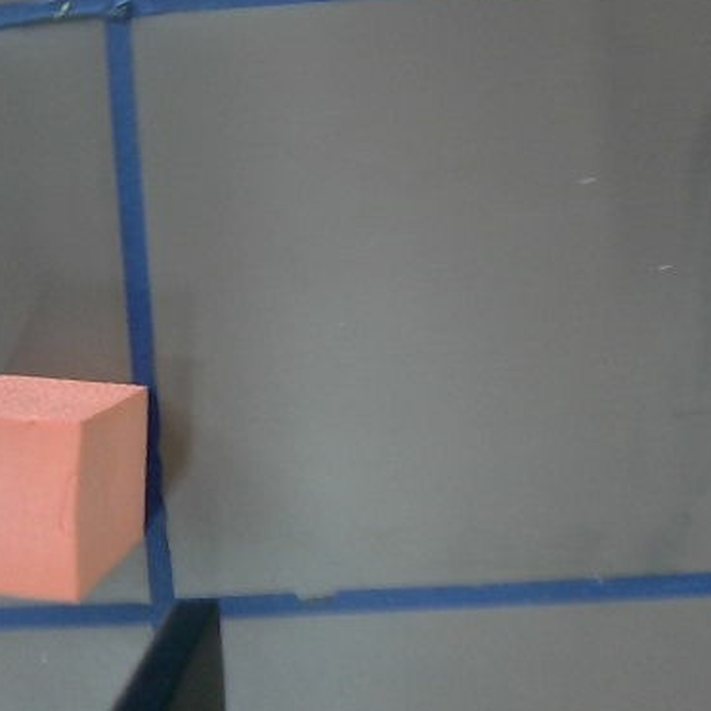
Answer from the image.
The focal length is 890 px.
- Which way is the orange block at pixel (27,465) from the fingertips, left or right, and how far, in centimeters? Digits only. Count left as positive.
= 14.1
